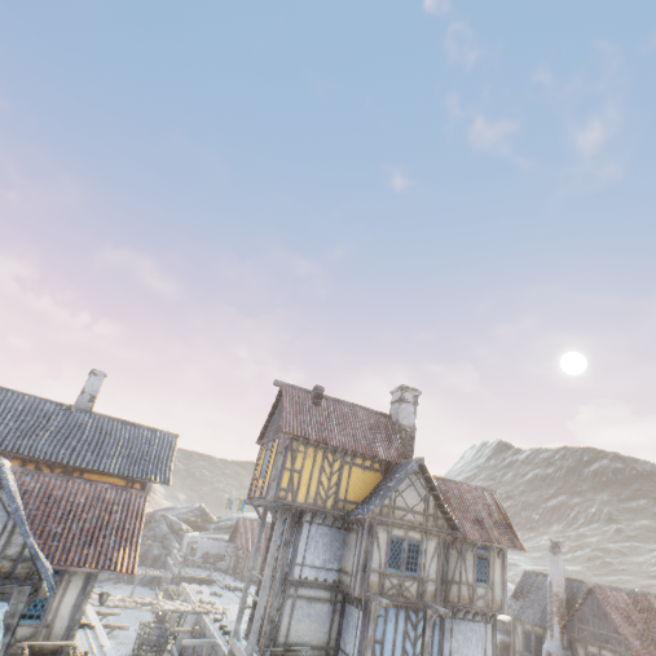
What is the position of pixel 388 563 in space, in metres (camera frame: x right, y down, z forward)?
(2.70, 10.40, 17.40)

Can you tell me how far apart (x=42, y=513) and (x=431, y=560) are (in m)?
16.3

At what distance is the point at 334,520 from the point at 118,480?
11.8 meters

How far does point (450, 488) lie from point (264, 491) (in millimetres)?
10664

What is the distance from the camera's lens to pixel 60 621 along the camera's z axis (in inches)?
604

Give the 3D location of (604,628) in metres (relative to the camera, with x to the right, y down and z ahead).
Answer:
(15.50, 16.94, 21.37)

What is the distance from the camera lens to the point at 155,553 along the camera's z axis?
5176cm

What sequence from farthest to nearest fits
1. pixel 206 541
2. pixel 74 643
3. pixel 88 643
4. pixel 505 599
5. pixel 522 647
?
pixel 206 541, pixel 522 647, pixel 505 599, pixel 88 643, pixel 74 643

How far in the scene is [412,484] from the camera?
19.1 meters

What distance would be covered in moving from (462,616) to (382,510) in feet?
23.7

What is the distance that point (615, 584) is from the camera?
6227 cm

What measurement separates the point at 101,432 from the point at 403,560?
688 inches

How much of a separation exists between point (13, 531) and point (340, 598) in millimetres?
13320

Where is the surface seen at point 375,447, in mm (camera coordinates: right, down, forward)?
(2582, 6422, 21264)

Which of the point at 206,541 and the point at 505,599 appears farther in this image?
the point at 206,541

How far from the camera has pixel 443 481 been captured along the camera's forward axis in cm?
2288

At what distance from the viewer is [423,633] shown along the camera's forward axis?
16525 millimetres

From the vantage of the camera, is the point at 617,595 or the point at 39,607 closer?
the point at 39,607

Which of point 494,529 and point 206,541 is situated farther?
point 206,541

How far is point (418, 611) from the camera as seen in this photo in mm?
17166

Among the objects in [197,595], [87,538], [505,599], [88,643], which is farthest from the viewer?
[197,595]

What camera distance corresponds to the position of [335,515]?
1913 cm

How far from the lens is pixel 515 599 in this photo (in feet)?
92.4
